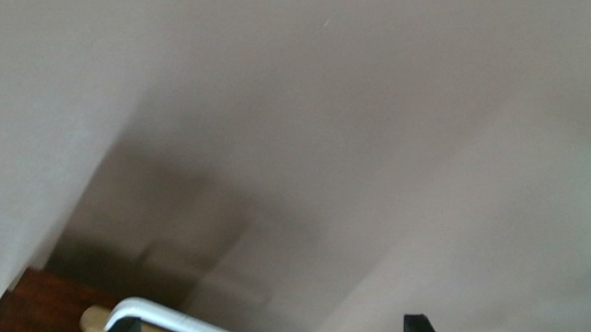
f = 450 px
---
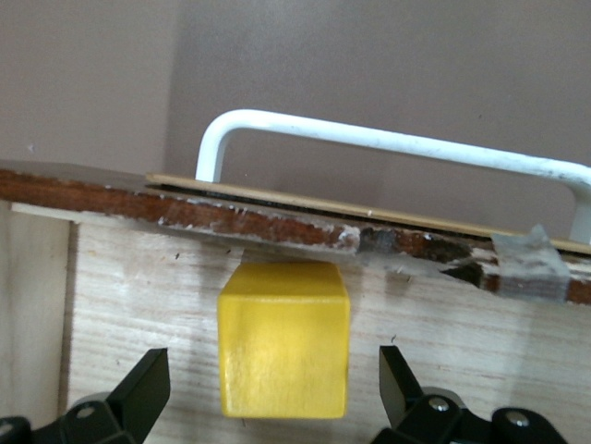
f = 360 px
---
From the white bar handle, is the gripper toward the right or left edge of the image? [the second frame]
Left.
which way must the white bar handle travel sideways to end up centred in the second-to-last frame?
Right.
